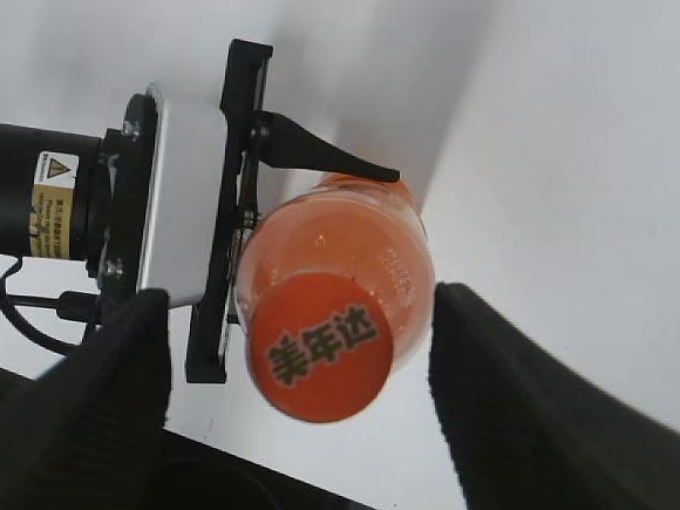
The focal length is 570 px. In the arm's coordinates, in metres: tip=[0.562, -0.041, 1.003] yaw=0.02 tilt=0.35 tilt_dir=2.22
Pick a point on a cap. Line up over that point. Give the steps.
Cap: at (320, 367)
Going straight down, the gripper lands at: (302, 329)
Offset right in the image ≈ 0.005 m
Offset up in the image ≈ -0.004 m
Image right, in the arm's axes = (cos(yaw), sin(yaw)) = (cos(0.02), sin(0.02)) = (1.000, 0.020)
Image up, in the arm's axes = (-sin(yaw), cos(yaw)) = (-0.020, 1.000)
Move = offset right * image right + offset up * image up = 0.005 * (1.000, 0.020) + (-0.004) * (-0.020, 1.000) = (0.005, -0.004) m
New position = tip + move = (0.562, -0.041) + (0.005, -0.004) = (0.567, -0.045) m
Length of the move = sqrt(0.005^2 + (-0.004)^2) = 0.006 m
Lined up to begin with (within 0.02 m)? 0.006 < 0.02, so yes
